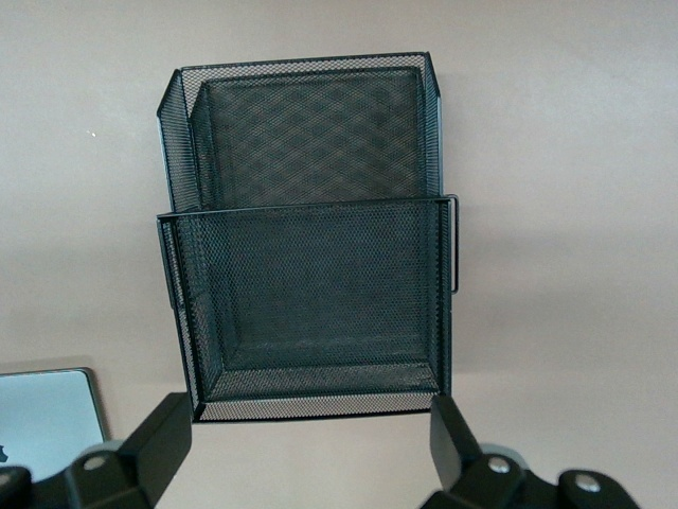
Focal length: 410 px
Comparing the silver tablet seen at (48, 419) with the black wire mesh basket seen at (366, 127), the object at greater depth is the silver tablet.
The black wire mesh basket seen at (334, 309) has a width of 25.0 centimeters.
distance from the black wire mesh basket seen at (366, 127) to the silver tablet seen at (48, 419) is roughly 57.4 centimeters
